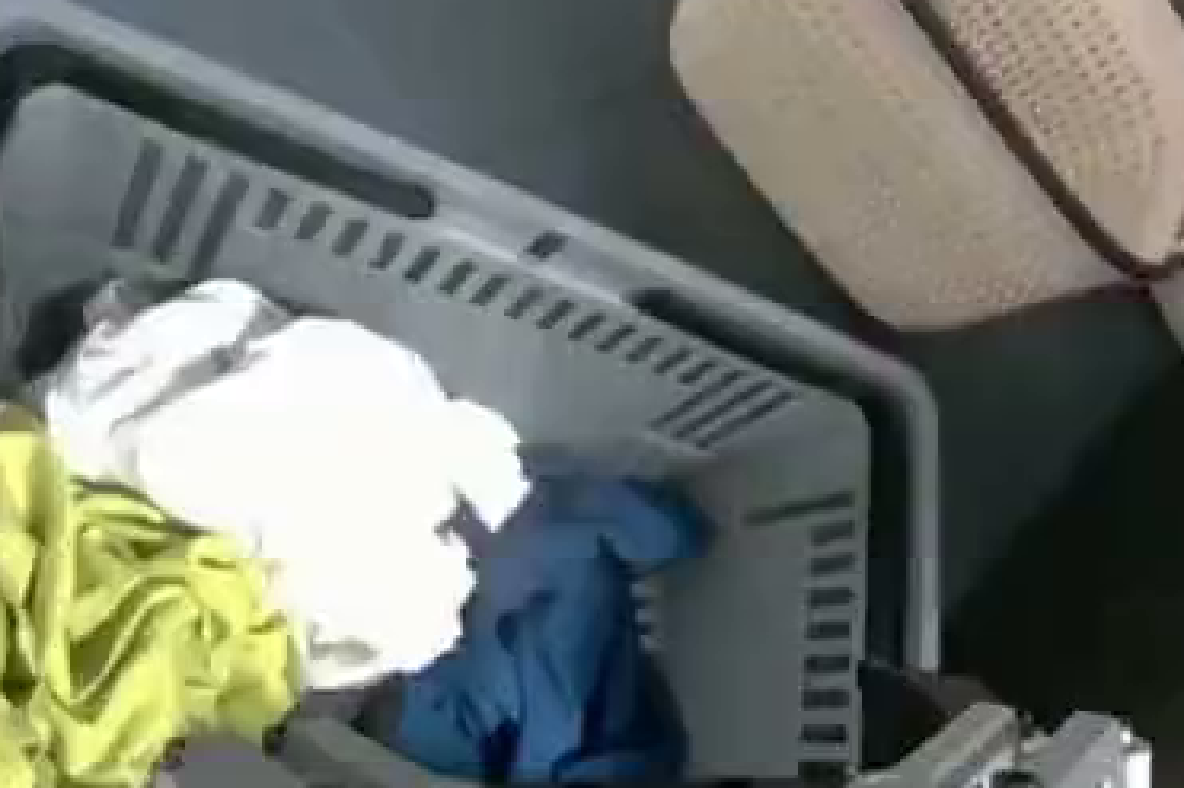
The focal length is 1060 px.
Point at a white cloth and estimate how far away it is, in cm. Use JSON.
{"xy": [285, 429], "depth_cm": 43.4}
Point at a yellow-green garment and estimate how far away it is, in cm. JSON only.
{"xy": [71, 636], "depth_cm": 39.6}
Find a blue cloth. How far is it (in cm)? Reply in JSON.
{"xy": [540, 706], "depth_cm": 52.2}
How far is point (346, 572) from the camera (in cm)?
46.9
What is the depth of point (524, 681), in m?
0.523
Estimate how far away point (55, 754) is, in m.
0.374
